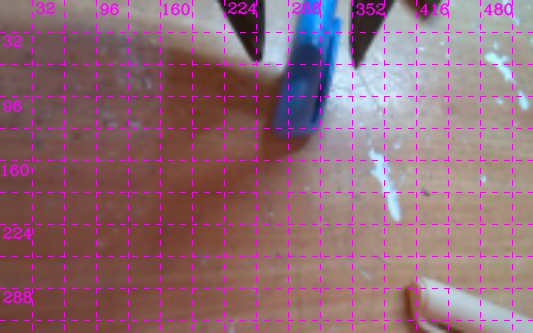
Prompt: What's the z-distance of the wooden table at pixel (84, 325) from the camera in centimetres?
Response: 8.5cm

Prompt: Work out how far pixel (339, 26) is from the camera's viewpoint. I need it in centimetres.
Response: 12.2cm

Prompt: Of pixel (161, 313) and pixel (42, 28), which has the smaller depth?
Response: pixel (161, 313)

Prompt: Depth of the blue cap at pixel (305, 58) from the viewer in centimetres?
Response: 10.3cm

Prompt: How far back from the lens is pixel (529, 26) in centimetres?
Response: 14.7cm

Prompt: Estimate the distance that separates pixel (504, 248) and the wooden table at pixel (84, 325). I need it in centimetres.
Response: 15.8cm

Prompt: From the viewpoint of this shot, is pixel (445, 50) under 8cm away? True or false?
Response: false

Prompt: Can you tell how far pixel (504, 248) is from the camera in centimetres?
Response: 11.0cm

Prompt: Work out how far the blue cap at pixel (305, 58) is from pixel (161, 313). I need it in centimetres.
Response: 8.9cm

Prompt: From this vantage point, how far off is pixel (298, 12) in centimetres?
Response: 12.5cm

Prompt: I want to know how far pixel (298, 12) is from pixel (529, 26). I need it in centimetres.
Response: 12.8cm

